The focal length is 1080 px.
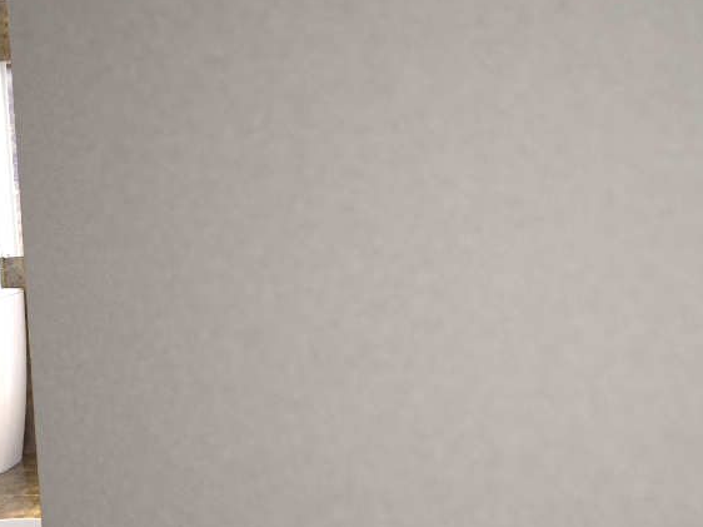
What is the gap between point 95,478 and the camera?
167 cm

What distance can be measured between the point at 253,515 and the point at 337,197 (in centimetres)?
45

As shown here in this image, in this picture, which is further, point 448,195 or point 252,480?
point 252,480

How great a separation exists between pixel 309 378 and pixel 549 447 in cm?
33

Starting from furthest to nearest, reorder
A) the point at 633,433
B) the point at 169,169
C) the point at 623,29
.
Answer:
the point at 169,169, the point at 633,433, the point at 623,29

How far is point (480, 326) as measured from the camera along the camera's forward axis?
1.47 metres

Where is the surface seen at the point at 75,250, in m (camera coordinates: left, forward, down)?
(0.40, 1.63, -0.02)

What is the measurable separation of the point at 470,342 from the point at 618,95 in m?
0.38

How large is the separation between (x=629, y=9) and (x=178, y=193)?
0.68m

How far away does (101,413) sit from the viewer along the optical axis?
1.66 meters

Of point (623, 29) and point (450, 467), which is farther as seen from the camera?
point (450, 467)

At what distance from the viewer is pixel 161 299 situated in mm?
1600

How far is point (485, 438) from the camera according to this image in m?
1.50

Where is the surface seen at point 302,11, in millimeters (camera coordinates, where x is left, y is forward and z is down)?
(69, 1468, -342)

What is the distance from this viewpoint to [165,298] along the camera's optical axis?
1.60m

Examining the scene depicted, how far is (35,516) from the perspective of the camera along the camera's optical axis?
5364mm

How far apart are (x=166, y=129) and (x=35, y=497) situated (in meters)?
4.43

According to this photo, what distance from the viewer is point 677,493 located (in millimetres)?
1439

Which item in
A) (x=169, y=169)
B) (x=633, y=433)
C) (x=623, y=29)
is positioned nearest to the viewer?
(x=623, y=29)

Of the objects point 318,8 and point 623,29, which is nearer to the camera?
point 623,29

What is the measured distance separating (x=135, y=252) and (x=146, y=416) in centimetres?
23

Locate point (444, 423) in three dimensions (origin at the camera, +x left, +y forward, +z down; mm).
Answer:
(-122, 1510, 201)

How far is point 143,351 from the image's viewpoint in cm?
162
